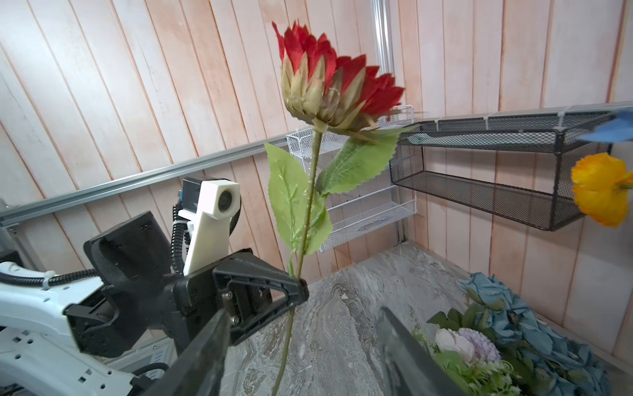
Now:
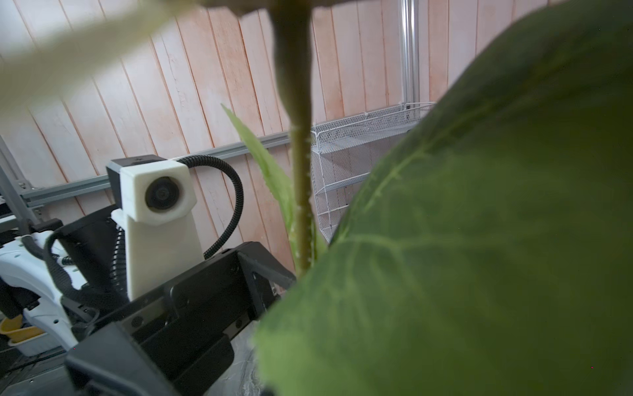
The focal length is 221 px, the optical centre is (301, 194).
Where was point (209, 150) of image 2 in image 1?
[194, 160]
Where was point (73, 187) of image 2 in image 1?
[51, 203]
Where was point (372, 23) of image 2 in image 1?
[348, 33]
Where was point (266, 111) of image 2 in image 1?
[250, 118]
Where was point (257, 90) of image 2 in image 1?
[240, 99]
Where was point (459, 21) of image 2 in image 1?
[427, 30]
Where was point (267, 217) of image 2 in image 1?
[254, 224]
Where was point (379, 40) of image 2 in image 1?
[356, 49]
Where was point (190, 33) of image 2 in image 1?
[170, 46]
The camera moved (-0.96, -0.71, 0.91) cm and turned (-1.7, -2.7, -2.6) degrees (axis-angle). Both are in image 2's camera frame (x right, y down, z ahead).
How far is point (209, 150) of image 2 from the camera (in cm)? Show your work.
In image 1: (194, 160)
Lens distortion: small
Without the rotation = (194, 160) rotated by (1.7, 2.7, 2.6) degrees = (208, 150)
Disparity in x = 208 - 209 = -1 px, too small to triangulate
Depth ≈ 56.5 cm
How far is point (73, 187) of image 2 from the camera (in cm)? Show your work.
In image 1: (51, 203)
Lens distortion: small
Without the rotation = (51, 203) rotated by (1.7, 2.7, 2.6) degrees = (74, 186)
Disparity in x = 74 - 73 = 1 px, too small to triangulate
Depth ≈ 52.8 cm
